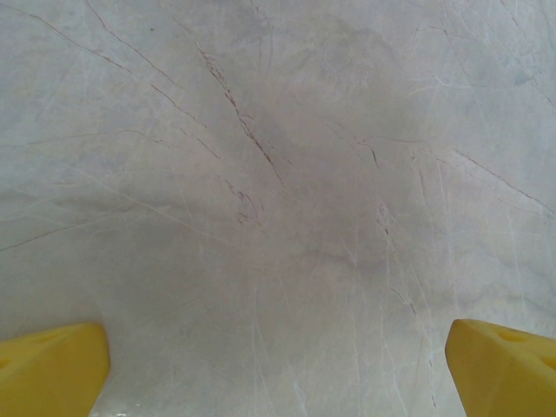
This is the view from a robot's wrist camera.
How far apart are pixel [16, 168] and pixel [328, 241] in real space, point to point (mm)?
92 mm.
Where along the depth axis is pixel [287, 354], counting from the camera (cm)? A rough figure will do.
11 cm.
